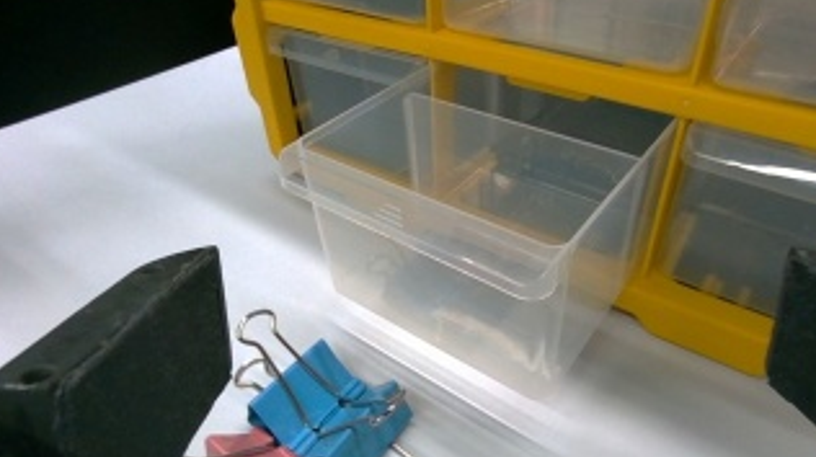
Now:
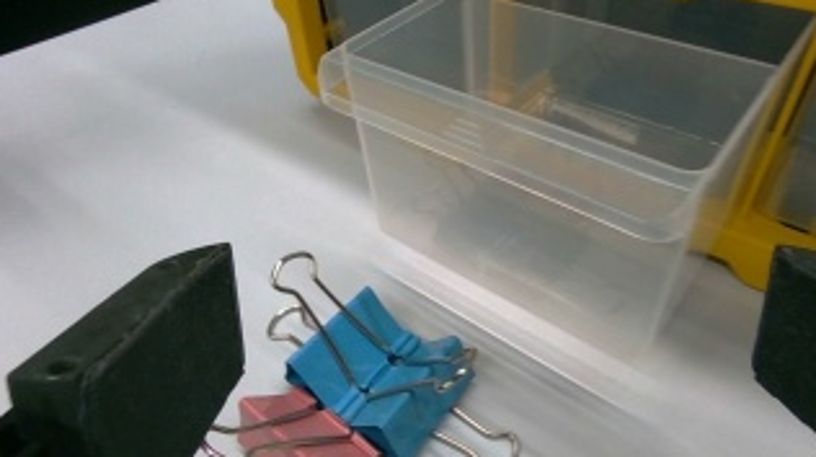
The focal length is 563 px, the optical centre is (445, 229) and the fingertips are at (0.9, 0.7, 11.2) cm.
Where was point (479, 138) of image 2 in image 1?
[401, 219]
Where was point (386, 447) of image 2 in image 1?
out of view
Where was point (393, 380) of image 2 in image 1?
[341, 420]
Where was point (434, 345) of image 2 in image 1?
[377, 388]
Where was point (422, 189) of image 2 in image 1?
[375, 253]
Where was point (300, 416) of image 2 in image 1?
[259, 452]
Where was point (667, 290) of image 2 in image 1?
[557, 340]
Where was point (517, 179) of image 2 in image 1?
[431, 252]
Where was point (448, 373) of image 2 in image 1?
[382, 410]
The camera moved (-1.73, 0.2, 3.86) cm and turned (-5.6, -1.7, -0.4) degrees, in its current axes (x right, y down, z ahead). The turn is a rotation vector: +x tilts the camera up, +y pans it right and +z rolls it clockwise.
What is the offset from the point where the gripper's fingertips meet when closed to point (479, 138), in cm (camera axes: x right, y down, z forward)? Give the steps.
Same point in image 1: (401, 219)
Lens distortion: small
Corrected for the turn = (401, 219) rotated by (5.6, 1.7, 0.4) degrees = (418, 164)
Disparity in x = 418 - 479 = -61 px
Pixels from centre = 418 - 445 = -27 px
Depth = (focal length * move right - pixels from centre * move ahead) / disparity = (563 * (-1.73) - (-27) * 3.86) / (-61) = (-973.99 - (-104.22)) / (-61) = -869.77 / (-61) = 14.3 cm
Right of the camera = (x - centre x) * depth / focal length = (479 - 445) * 14.3 / 563 = 0.9 cm
Down from the camera = (y - centre y) * depth / focal length = (138 - 229) * 14.3 / 563 = -2.3 cm
From the fingertips = (right, down, depth) - fingertips = (0.9, -2.3, 14.3) - (0.9, 0.7, 11.2) = (0.0, -3.0, 3.1) cm
Is that point where the fingertips would close? no
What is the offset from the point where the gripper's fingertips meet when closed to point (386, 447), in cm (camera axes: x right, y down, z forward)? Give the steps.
Same point in image 1: out of view, so can't triangulate
Depth by eye: about 17.8 cm
Right of the camera = (x - centre x) * depth / focal length = (386 - 445) * 17.8 / 563 = -1.9 cm
Down from the camera = (y - centre y) * depth / focal length = (447 - 229) * 17.8 / 563 = 6.9 cm
From the fingertips = (right, down, depth) - fingertips = (-1.9, 6.9, 17.8) - (0.9, 0.7, 11.2) = (-2.8, 6.2, 6.6) cm
Is that point where the fingertips would close? no
